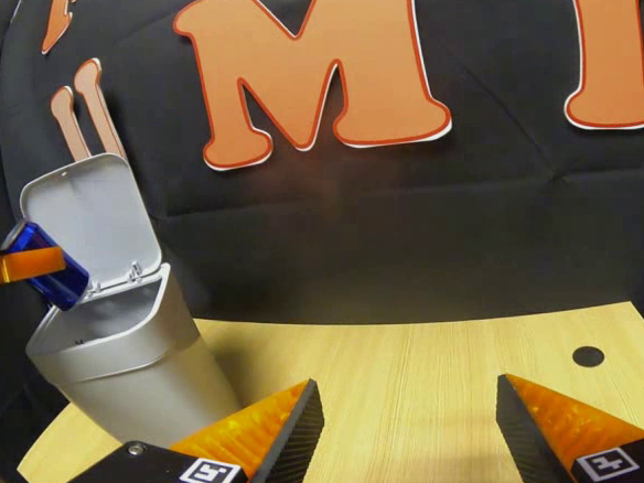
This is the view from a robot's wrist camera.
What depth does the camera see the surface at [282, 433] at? 0.105 metres
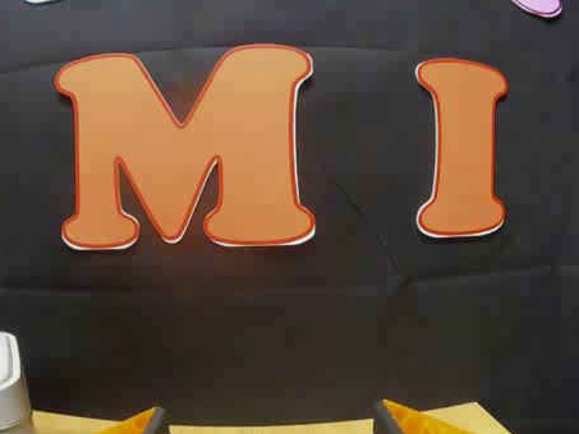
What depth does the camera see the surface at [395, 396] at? 0.704 metres
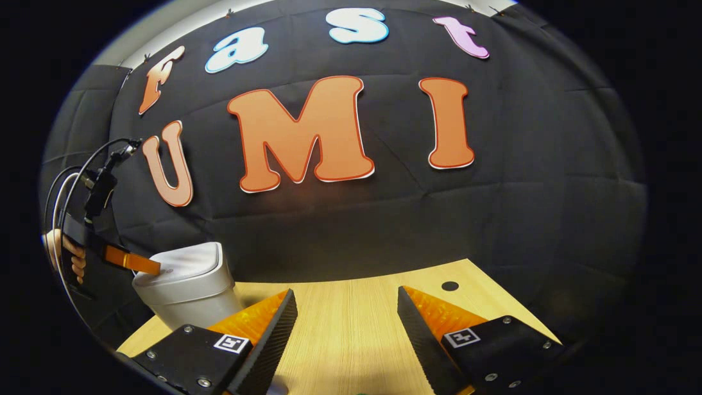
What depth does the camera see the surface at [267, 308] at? 0.105 metres
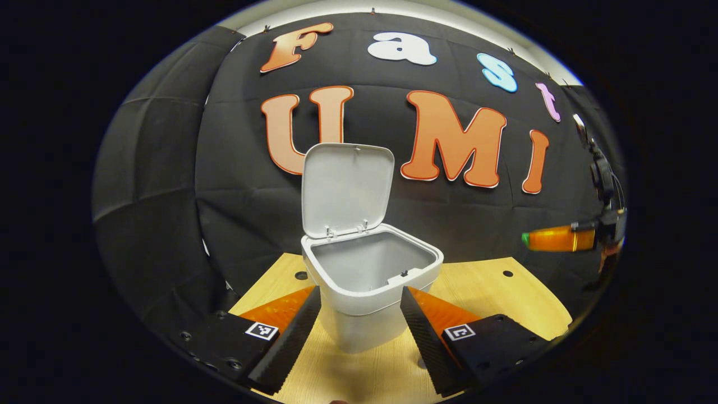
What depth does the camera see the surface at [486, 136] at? 0.440 metres
